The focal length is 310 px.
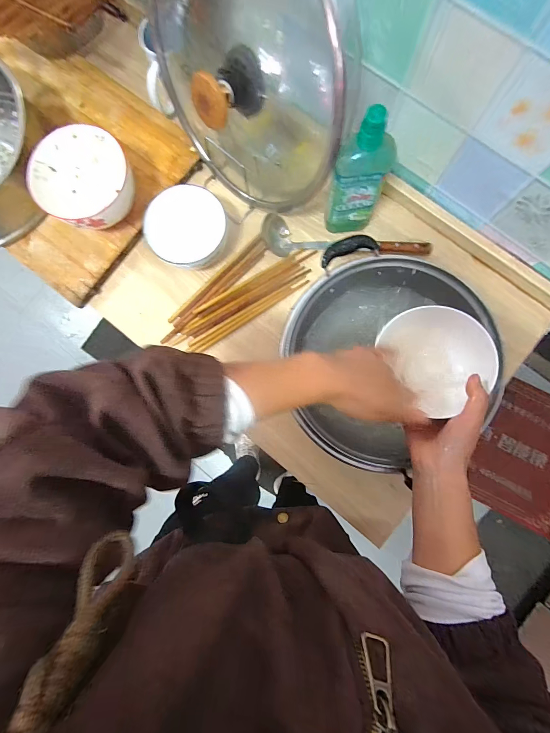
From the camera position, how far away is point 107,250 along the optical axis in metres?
0.522

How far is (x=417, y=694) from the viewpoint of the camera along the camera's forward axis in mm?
140

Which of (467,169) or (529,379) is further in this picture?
(529,379)

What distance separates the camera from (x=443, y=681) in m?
0.149

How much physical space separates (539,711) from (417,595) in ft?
0.322

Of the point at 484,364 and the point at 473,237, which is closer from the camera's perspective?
the point at 484,364

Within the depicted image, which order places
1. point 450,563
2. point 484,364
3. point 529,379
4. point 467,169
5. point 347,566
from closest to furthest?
point 347,566
point 450,563
point 484,364
point 467,169
point 529,379

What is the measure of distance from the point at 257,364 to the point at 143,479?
0.123 meters

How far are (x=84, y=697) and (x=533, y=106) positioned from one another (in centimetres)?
54.5

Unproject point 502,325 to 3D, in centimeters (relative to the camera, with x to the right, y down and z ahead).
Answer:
(39.0, -7.1, 53.7)

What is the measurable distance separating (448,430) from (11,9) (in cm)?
89.7

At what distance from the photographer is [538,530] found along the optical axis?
112.1 cm

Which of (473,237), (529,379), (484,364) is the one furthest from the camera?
(529,379)

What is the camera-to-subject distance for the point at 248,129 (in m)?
0.505

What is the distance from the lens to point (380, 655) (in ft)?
0.485

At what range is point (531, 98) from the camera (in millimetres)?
318

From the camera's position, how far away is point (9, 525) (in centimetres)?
12.6

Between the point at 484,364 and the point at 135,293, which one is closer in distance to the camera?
the point at 484,364

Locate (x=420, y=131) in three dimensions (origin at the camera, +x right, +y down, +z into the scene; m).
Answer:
(0.200, -0.324, 0.432)

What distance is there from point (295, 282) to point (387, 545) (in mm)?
450

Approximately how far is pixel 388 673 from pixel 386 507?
382 mm

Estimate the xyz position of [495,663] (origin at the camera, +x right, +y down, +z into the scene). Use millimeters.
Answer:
(177, 239, 251)

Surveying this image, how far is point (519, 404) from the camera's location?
1.201 meters
